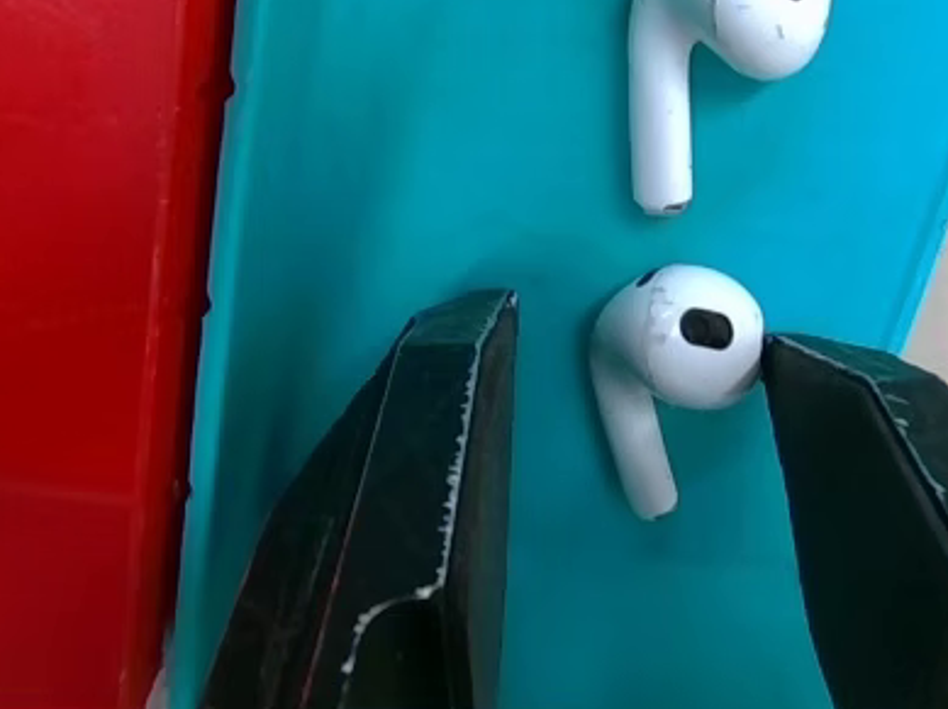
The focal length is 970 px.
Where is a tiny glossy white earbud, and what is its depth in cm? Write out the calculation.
Position in the image: (664, 364)
Edges: (611, 449), (725, 275)
Size in pixels = √((725 − 611)² + (449 − 275)²) = 208 px
Physical size ≈ 2.3 cm
Depth = focal length × physical size ÷ size in pixels = 970 × 2.3 ÷ 208 = 10.7 cm
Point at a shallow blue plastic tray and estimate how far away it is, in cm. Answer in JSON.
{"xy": [413, 6], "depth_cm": 9.5}
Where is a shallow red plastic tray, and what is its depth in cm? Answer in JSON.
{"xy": [1, 198], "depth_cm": 9.4}
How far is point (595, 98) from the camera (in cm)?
10.1
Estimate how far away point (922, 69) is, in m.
0.105
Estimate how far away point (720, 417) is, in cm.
11.3
